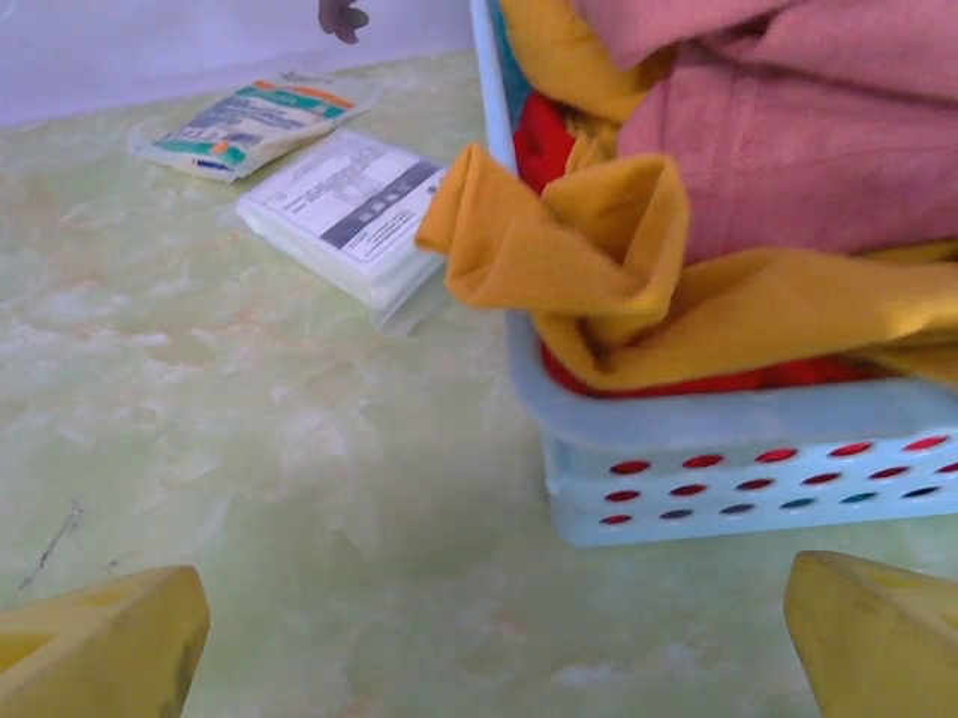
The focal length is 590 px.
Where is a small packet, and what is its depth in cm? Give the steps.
Location: (274, 115)
Endpoints: (161, 164), (369, 82)
Apparent span = √((369 - 161)² + (164 - 82)²) = 224 px
Actual span ≈ 12.8 cm
Distance from the camera = focal length × actual span / apparent span = 590 × 12.8 / 224 = 33.7 cm
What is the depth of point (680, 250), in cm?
9.1
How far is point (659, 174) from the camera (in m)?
0.10
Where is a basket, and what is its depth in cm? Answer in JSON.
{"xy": [710, 464], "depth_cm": 11.9}
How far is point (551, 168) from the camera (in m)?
0.16
